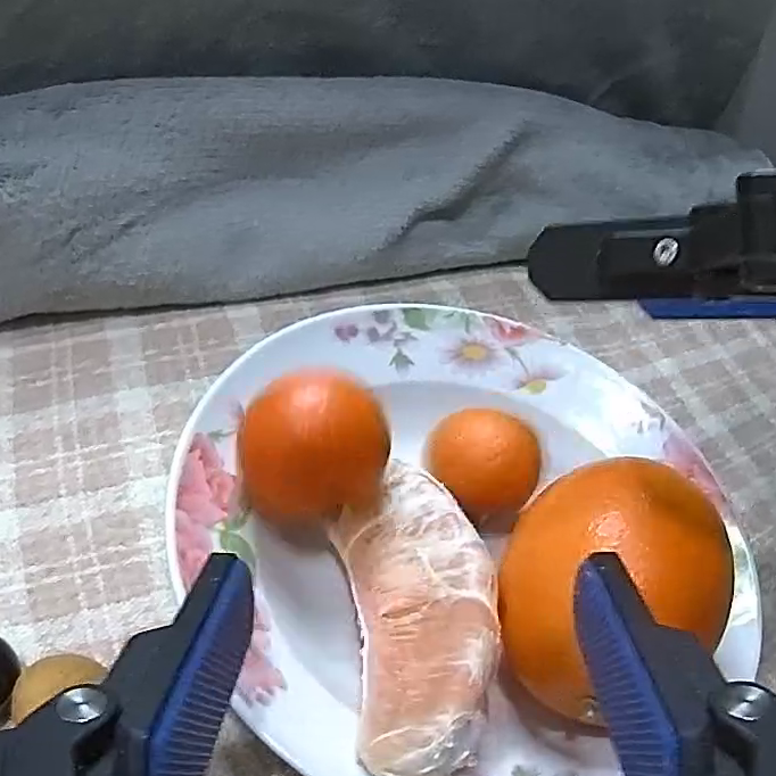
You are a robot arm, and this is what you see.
1. Find the true width of the mandarin at (316,428). In cm, please. Number only.
4.1
2. i need the depth for the mandarin at (316,428)
In cm, please. Number only.
17.4
